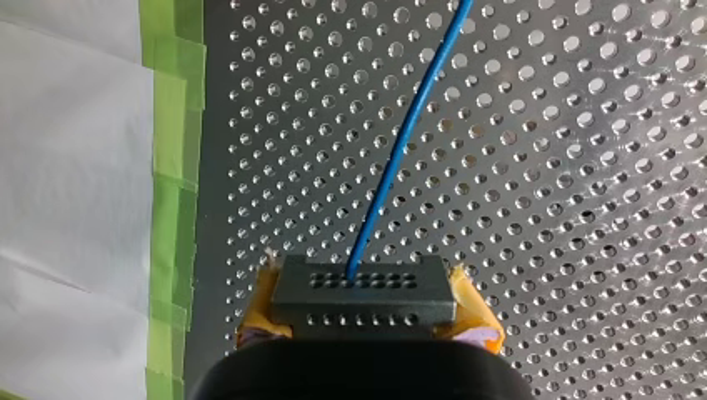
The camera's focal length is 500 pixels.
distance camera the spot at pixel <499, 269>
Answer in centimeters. 35.7 cm
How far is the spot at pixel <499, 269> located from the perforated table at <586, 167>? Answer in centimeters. 9.1 cm
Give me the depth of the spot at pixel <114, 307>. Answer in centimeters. 49.0 cm
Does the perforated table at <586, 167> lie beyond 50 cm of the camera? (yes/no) No
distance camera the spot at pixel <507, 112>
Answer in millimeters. 312 mm
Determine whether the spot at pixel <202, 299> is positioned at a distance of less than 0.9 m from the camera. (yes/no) Yes
